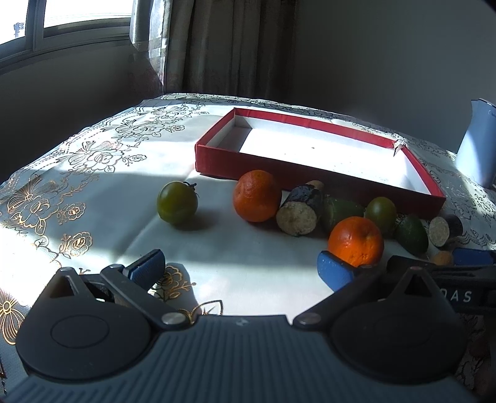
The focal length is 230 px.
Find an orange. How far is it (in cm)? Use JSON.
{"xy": [257, 195], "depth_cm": 17.7}
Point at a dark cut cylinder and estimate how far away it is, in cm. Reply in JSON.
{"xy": [300, 211], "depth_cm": 17.6}
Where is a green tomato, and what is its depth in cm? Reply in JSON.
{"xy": [176, 200], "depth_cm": 17.4}
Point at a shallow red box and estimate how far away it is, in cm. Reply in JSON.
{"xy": [300, 150], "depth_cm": 32.9}
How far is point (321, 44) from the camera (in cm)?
102.7
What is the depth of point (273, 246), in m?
0.176
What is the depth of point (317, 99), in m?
1.188
